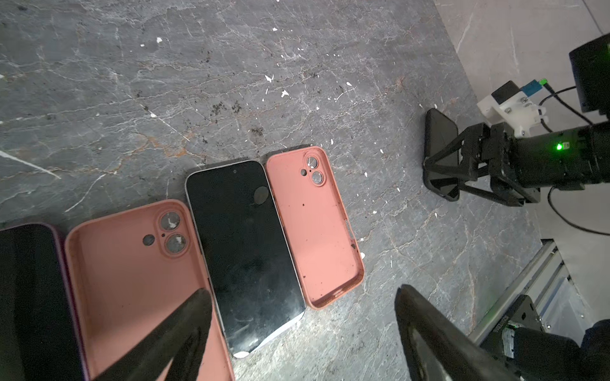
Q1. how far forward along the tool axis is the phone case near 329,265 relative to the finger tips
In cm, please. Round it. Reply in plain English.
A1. The forward distance from the fingertips along the gripper's pointing direction to the phone case near 329,265 is 10 cm.

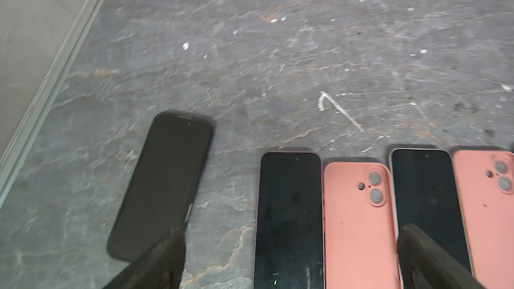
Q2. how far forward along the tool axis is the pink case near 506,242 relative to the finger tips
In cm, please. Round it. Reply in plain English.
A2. The forward distance from the fingertips along the gripper's pointing direction to the pink case near 506,242 is 10 cm.

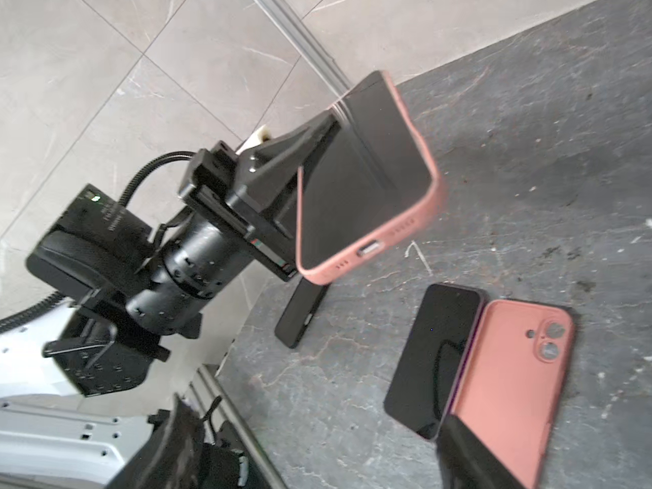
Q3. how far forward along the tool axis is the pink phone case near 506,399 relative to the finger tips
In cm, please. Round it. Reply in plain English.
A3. The forward distance from the fingertips along the gripper's pointing direction to the pink phone case near 506,399 is 14 cm.

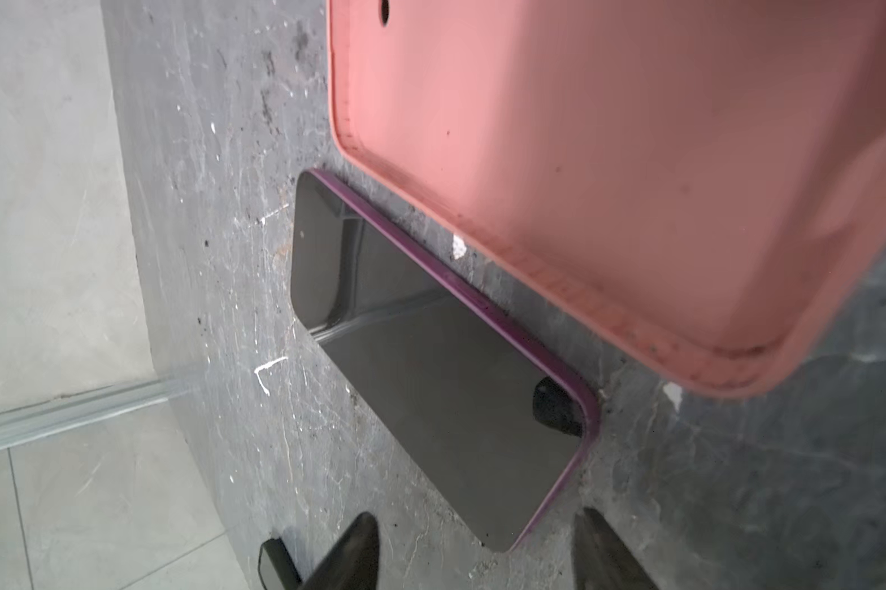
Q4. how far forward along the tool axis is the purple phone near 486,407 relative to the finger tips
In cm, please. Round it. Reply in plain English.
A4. The forward distance from the fingertips along the gripper's pointing direction to the purple phone near 486,407 is 4 cm.

